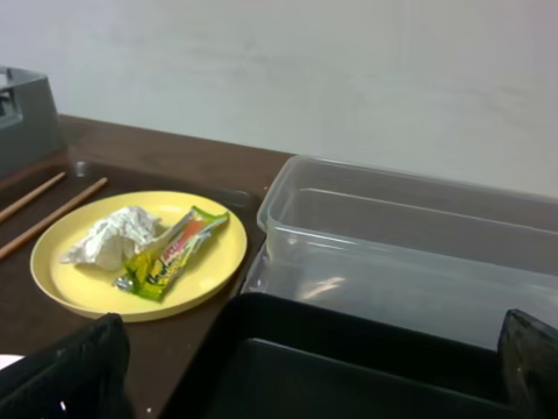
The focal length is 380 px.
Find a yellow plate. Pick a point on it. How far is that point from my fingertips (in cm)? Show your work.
Where the fingertips would meet: pixel (304, 346), depth ≈ 9.5 cm
Yellow plate: pixel (78, 285), depth ≈ 31.8 cm
Forward = object depth − fingertip depth = 31.8 − 9.5 = 22.3 cm
Right of the fingertips ≈ -19.3 cm
Down from the fingertips ≈ 3.1 cm
Total distance = √(forward² + right² + down²) = √(22.3² + (-19.3)² + 3.1²) = 29.7 cm
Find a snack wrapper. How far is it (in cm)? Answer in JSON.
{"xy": [158, 265], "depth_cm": 33.1}
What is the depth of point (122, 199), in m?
0.410
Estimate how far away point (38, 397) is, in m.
0.067
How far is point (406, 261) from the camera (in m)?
0.257
